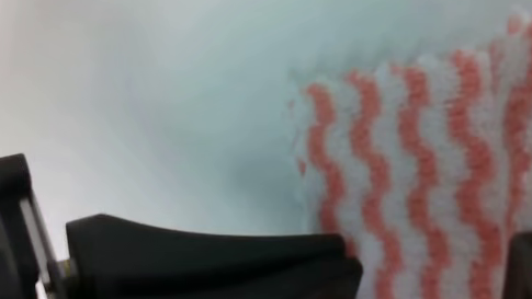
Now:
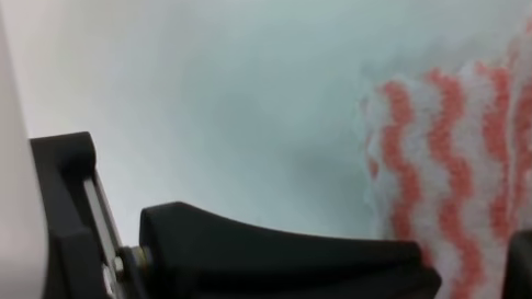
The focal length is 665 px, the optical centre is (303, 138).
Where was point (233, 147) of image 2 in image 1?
[177, 155]
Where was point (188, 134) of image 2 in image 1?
[135, 144]
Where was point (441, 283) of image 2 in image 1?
[363, 272]
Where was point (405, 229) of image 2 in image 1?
[331, 223]
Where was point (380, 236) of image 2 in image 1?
[309, 230]
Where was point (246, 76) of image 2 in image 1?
[185, 85]
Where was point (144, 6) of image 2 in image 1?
[86, 23]
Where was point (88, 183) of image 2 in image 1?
[24, 203]
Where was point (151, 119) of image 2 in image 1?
[100, 133]
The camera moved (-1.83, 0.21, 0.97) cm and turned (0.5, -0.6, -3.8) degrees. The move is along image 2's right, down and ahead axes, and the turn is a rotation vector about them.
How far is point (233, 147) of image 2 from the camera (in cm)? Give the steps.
Match in image 1: (177, 155)
Lens distortion: small
Corrected for the turn = (177, 155) rotated by (-0.5, 0.6, 3.8) degrees = (183, 153)
Disparity in x = 183 - 233 = -50 px
Pixels from centre = 183 - 303 = -120 px
Depth = (focal length · move right - pixels from centre · move ahead) / disparity = (665 · (-1.83) - (-120) · 0.97) / (-50) = (-1216.95 - (-116.4)) / (-50) = -1100.55 / (-50) = 22.0 cm
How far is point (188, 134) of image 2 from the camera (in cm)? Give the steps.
Match in image 1: (135, 144)
Lens distortion: small
Corrected for the turn = (135, 144) rotated by (-0.5, 0.6, 3.8) degrees = (142, 139)
Disparity in x = 142 - 188 = -46 px
Pixels from centre = 142 - 303 = -161 px
Depth = (focal length · move right - pixels from centre · move ahead) / disparity = (665 · (-1.83) - (-161) · 0.97) / (-46) = (-1216.95 - (-156.17)) / (-46) = -1060.78 / (-46) = 23.1 cm
